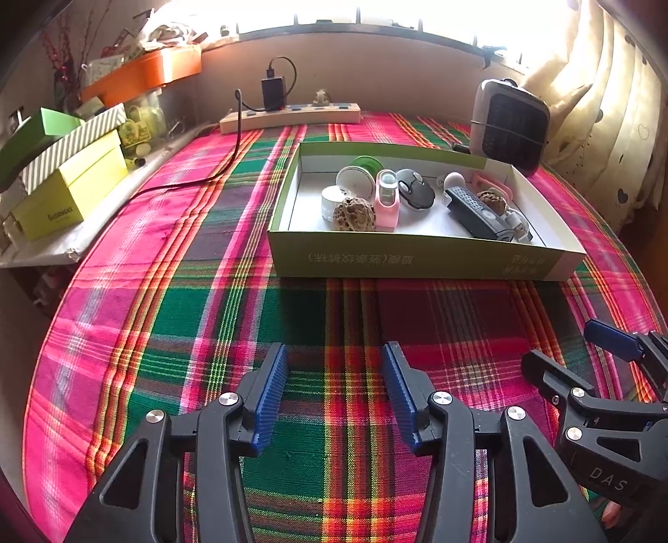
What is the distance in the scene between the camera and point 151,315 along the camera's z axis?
13.8 cm

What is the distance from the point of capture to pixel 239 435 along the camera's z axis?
0.212ft

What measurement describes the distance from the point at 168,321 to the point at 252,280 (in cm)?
6.2

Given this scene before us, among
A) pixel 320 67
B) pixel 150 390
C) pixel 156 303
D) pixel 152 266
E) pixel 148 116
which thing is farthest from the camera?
pixel 320 67

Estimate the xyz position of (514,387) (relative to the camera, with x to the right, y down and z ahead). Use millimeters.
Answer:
(100, 57, 108)

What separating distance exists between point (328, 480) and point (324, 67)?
645 mm

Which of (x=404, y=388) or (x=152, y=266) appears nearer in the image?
(x=404, y=388)

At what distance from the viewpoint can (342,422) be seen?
0.342 ft

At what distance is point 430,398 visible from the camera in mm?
76

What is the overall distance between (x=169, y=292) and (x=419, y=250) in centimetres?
16.1

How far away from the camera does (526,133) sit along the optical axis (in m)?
0.225

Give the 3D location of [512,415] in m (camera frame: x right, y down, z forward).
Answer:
(0.058, 0.043, 0.061)

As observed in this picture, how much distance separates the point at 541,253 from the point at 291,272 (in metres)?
0.166

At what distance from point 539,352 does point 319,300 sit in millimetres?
130

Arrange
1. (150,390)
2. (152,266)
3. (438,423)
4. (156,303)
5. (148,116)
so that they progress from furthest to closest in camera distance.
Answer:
(148,116) > (152,266) > (156,303) > (150,390) > (438,423)

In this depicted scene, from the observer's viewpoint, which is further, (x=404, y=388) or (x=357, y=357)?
(x=357, y=357)

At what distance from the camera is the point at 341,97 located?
466 mm

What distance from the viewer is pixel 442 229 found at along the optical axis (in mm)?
185

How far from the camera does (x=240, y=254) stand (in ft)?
0.563

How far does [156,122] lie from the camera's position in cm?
33.9

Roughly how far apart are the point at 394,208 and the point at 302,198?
8.2cm

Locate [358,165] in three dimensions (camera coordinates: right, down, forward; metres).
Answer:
(0.021, -0.100, 0.200)

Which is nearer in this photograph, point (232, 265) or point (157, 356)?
point (157, 356)
